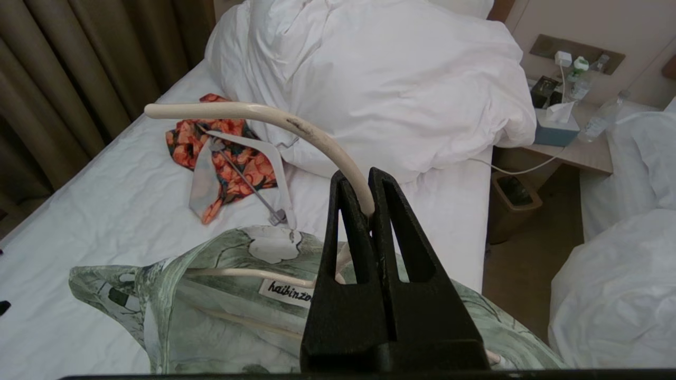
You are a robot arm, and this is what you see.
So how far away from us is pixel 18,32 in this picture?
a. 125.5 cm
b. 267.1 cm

a

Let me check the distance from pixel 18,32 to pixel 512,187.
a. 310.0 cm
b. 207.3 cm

b

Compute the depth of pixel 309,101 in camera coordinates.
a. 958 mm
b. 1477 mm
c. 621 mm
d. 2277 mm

a

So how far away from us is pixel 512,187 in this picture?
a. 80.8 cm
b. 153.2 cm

b

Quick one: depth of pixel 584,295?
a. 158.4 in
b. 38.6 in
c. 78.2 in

b

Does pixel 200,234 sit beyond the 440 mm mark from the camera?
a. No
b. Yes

b

